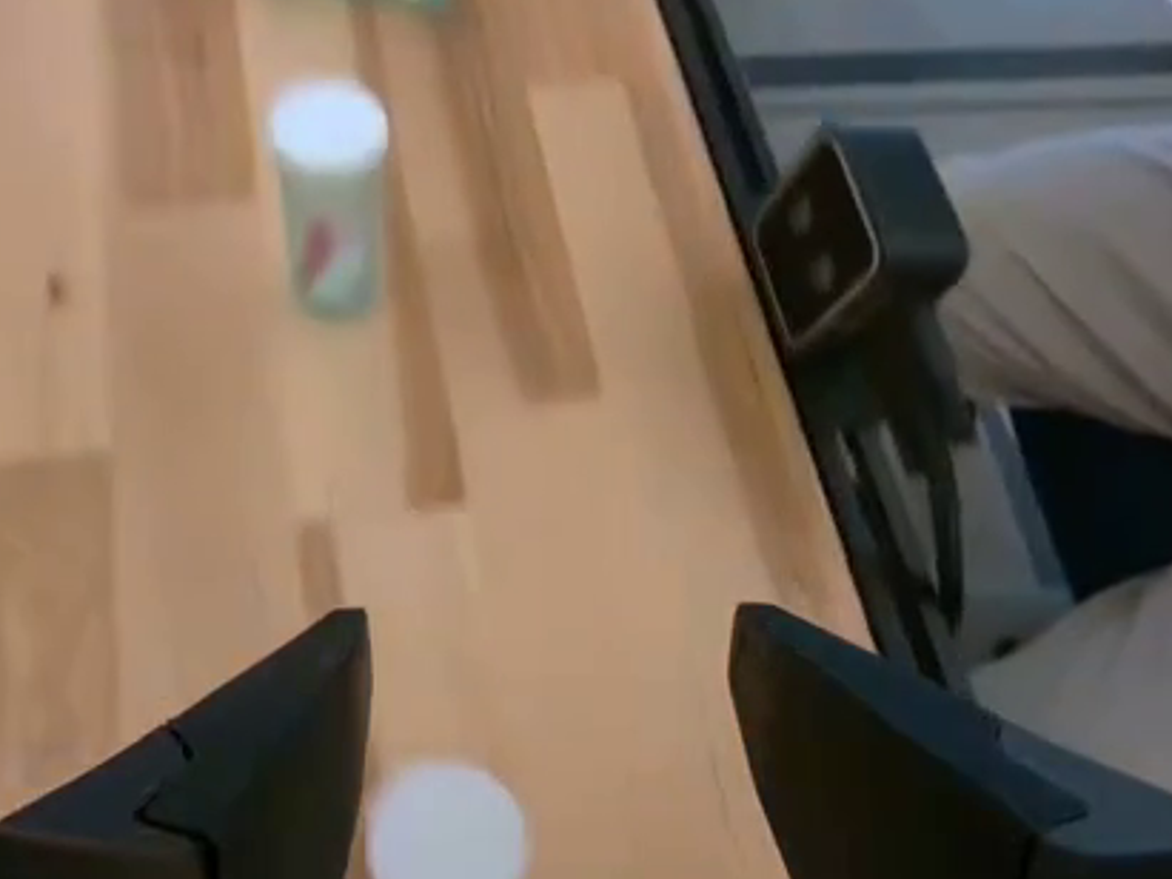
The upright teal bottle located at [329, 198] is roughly 0.02 m across.
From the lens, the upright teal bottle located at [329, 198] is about 0.21 m away.
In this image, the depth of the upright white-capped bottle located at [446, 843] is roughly 0.15 m.
